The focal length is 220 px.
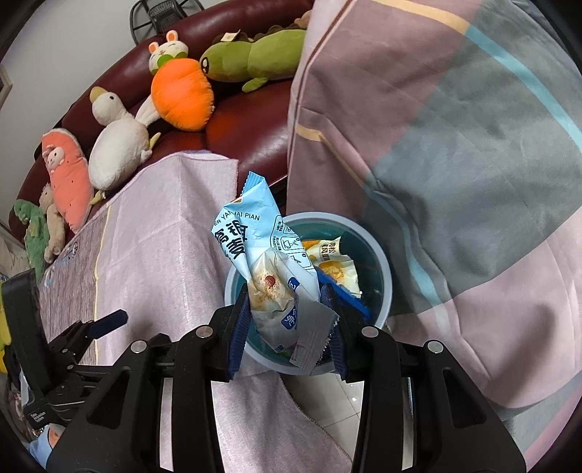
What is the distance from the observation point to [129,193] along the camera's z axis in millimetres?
447

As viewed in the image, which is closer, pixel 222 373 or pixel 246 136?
pixel 222 373

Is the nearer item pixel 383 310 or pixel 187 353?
pixel 187 353

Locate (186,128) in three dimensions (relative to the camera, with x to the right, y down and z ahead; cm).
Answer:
(-36.4, -38.2, 68.3)

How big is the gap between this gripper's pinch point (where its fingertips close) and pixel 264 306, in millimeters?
23

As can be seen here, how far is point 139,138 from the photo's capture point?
0.583 meters

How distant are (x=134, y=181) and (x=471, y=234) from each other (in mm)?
640

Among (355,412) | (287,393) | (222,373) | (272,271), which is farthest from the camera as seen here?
(355,412)

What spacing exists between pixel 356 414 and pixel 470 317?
1.877ft

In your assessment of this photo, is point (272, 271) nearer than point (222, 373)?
No

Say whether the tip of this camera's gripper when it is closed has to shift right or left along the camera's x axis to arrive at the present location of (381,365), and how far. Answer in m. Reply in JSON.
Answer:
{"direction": "right", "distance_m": 0.028}

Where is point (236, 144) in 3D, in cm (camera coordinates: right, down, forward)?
(-13.2, -23.0, 53.3)

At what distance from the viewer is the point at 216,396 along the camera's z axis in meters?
0.185

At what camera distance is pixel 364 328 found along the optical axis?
0.075 metres

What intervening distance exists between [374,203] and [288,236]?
0.507 ft

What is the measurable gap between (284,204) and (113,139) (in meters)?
0.616

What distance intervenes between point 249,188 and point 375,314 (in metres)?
0.240

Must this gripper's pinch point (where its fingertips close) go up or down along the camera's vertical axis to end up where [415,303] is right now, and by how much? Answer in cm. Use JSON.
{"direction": "down", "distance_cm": 3.6}

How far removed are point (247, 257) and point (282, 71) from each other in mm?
691

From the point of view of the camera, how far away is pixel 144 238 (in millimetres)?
336

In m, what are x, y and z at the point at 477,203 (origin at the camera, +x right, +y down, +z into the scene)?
(0.145, -0.024, 0.124)

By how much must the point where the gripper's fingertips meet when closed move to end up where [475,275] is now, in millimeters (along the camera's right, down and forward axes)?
(154, -3, 4)

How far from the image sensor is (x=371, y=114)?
0.187 m

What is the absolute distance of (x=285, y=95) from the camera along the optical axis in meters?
0.566

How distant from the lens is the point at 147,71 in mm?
611

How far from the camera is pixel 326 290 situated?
108mm

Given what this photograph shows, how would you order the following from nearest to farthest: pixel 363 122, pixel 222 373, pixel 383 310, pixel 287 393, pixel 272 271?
pixel 222 373 → pixel 272 271 → pixel 363 122 → pixel 383 310 → pixel 287 393
